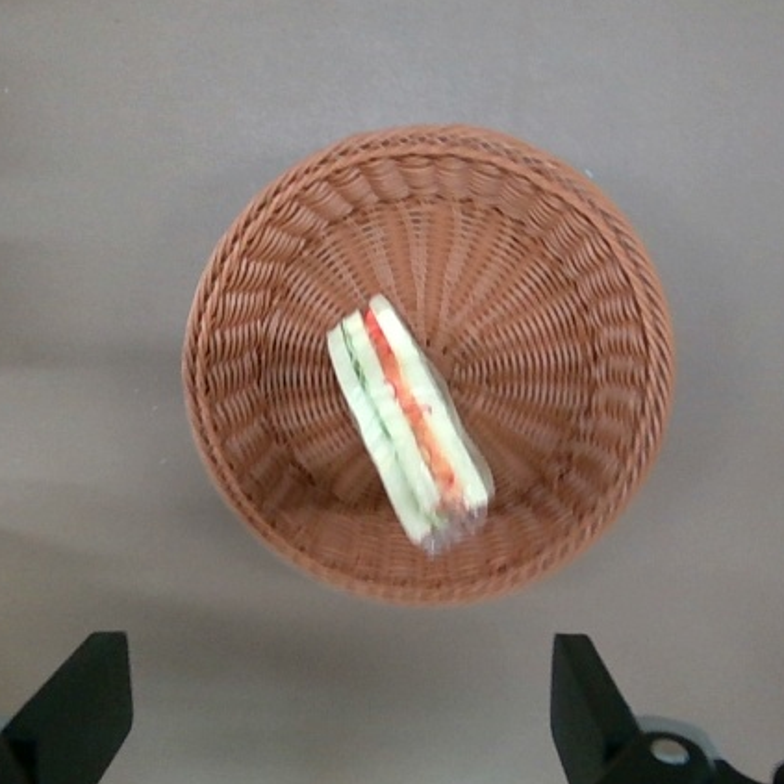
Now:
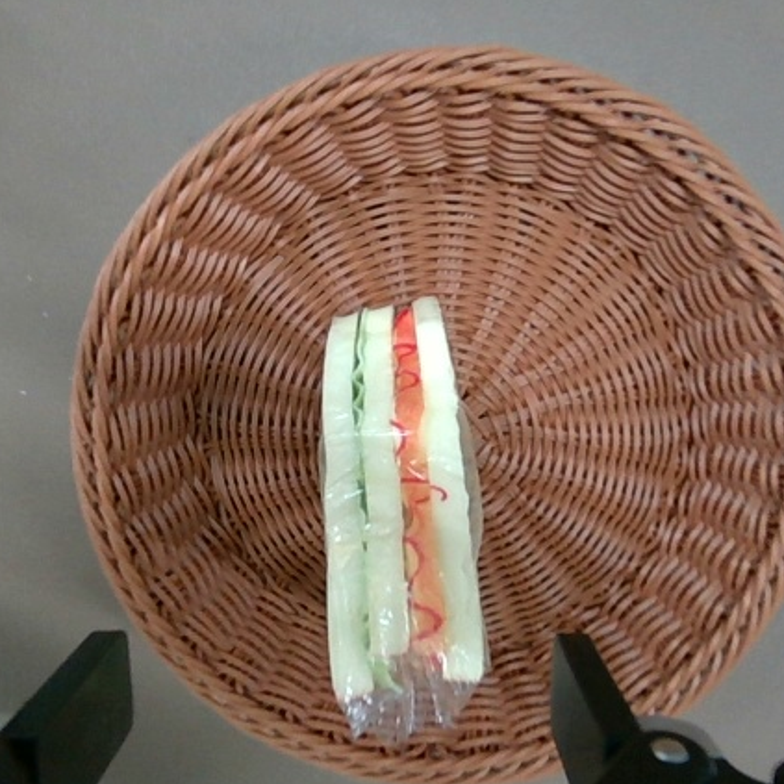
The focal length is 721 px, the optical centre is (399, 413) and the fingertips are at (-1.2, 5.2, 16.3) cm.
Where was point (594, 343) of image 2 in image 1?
[521, 298]
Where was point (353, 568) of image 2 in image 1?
[394, 469]
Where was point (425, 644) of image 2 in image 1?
[449, 493]
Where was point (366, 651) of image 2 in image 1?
[418, 511]
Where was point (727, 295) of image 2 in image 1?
[599, 262]
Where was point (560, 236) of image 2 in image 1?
[492, 228]
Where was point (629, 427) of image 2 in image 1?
[556, 348]
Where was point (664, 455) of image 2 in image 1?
[579, 369]
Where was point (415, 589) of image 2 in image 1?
[433, 467]
